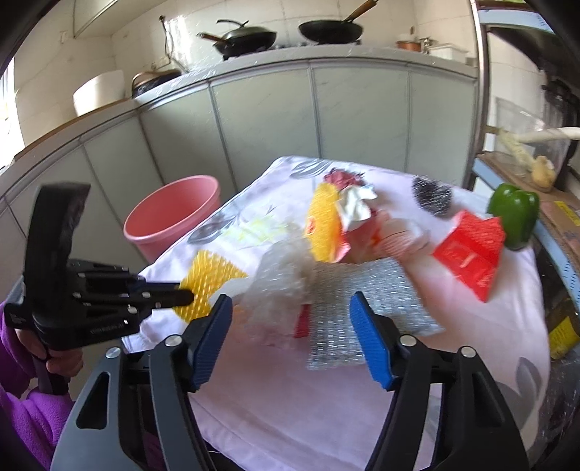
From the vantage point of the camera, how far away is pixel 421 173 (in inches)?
35.69

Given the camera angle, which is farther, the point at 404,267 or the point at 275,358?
the point at 404,267

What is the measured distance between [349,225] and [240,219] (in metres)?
0.197

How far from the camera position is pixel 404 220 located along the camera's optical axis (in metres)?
0.224

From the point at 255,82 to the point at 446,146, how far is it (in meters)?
0.888

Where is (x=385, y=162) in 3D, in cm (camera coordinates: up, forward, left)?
(34.1, 89.2, -42.3)

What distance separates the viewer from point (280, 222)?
319 millimetres

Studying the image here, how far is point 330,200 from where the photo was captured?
207mm

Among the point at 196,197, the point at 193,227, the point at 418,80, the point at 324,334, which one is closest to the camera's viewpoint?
the point at 324,334

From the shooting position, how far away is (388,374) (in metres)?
0.060

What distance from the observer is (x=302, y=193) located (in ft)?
1.211

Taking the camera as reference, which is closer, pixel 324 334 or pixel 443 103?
pixel 324 334

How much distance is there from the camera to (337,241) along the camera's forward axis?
8.65 inches

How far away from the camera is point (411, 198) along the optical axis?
0.316 meters

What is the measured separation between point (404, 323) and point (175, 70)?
4.390 feet

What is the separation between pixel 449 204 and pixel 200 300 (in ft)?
1.092

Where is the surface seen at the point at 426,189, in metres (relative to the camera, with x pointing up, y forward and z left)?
(0.073, 0.279, -0.200)
